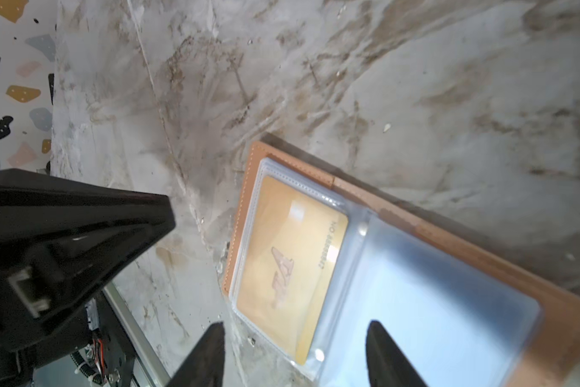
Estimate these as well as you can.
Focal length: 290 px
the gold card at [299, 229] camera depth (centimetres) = 15.9
